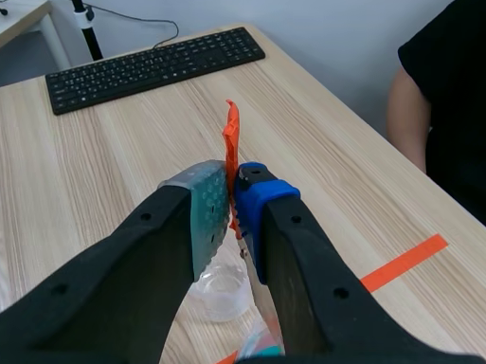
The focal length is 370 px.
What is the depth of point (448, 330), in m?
0.413
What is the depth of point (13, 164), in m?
0.575
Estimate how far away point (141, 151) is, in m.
0.597
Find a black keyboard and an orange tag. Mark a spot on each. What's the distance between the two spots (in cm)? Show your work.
Black keyboard: at (78, 88), depth: about 68.1 cm
Orange tag: at (231, 169), depth: about 12.8 cm
Gap in the image plane: about 37.0 cm
Depth gap = 68.1 - 12.8 = 55.3 cm
Distance = sqrt(gap in the image plane^2 + depth gap^2) = sqrt(37.0^2 + 55.3^2) = 66.5 cm
